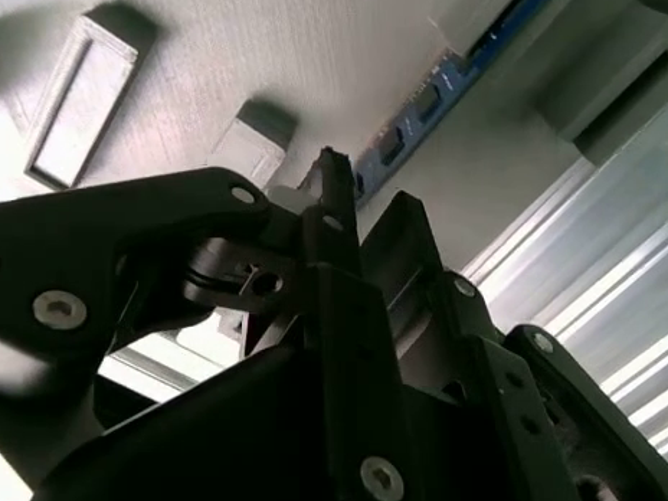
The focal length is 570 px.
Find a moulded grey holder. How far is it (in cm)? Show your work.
Pixel: (615, 87)
Edge pixels: (588, 48), (654, 114)
Apparent span = √((654 − 588)² + (114 − 48)²) = 93 px
True span ≈ 2.4 cm
Distance = focal length × true span ÷ apparent span = 570 × 2.4 ÷ 93 = 14.7 cm
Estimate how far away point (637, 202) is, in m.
0.182
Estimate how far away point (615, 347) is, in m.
0.214
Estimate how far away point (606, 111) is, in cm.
14.2
